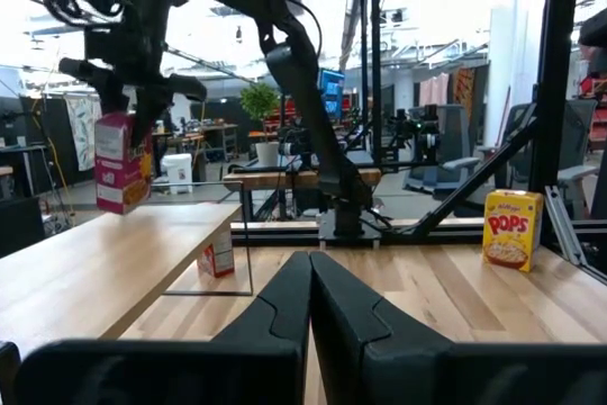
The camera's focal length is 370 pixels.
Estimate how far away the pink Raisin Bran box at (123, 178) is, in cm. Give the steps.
True size ≈ 12.8 cm
Opposite edges: (123, 113), (123, 214)
Size in pixels = 214 - 113 = 101 px
Distance = focal length × true size / size in pixels = 370 × 12.8 / 101 = 46.9 cm
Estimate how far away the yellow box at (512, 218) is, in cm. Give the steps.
True size ≈ 12.7 cm
Opposite edges: (508, 267), (515, 191)
Size in pixels = √((515 - 508)² + (267 - 191)²) = 76 px
Distance = focal length × true size / size in pixels = 370 × 12.7 / 76 = 61.8 cm
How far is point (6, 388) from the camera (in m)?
0.152
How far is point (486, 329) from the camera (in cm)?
44.8
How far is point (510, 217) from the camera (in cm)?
59.4
